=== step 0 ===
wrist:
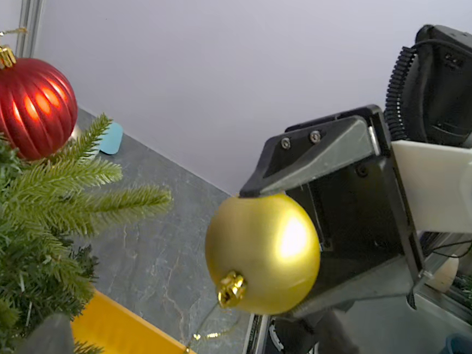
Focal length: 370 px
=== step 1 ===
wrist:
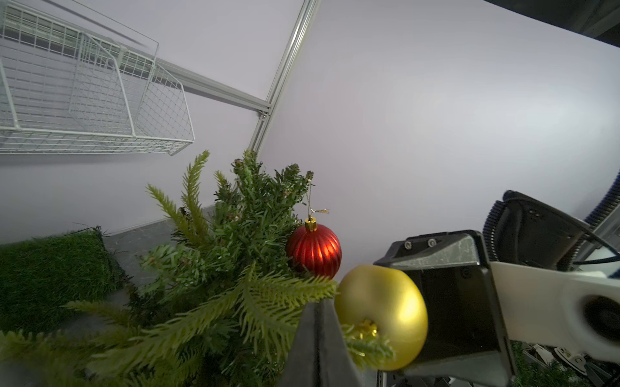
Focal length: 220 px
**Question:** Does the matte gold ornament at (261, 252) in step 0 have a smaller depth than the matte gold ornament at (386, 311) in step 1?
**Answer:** No

